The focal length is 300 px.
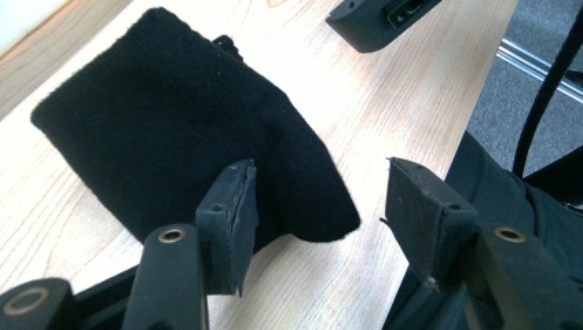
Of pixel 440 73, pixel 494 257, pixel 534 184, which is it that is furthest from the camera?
pixel 534 184

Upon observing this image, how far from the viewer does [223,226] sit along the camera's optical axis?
67 millimetres

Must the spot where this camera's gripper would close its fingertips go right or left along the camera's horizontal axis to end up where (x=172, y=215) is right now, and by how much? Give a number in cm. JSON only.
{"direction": "left", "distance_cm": 4.6}

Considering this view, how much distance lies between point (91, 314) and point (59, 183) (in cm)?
9.8

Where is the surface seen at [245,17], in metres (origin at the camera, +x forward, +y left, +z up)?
(0.173, 0.027, 0.086)

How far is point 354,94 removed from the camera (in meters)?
0.166

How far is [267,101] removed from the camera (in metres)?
0.103

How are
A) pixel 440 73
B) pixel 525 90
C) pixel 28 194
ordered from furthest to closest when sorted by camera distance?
pixel 525 90 > pixel 440 73 > pixel 28 194

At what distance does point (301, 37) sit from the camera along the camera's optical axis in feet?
0.569

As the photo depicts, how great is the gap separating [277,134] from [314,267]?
6.7 cm

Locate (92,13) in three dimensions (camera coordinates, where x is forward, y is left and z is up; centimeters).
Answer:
(16.1, 10.8, 8.3)

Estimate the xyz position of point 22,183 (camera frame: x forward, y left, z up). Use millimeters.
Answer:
(131, 119, -8)

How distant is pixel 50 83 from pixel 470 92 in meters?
0.230

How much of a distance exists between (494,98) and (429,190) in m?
1.171

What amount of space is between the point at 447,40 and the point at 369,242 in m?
0.139

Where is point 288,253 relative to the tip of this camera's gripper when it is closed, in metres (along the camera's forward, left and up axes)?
(0.022, 0.011, -0.033)

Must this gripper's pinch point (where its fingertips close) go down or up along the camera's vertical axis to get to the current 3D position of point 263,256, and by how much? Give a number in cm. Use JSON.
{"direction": "down", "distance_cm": 3.3}

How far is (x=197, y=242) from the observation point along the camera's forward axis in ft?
0.209

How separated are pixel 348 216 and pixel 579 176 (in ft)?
1.071

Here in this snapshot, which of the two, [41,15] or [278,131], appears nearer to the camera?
[278,131]

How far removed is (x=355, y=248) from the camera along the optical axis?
5.52 inches

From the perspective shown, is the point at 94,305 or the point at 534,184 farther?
the point at 534,184

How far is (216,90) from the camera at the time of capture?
9.8 centimetres

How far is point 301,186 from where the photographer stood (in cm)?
10.1

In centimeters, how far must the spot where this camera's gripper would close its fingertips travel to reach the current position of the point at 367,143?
5.7

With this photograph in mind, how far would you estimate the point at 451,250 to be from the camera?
72mm

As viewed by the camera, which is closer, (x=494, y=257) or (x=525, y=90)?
(x=494, y=257)
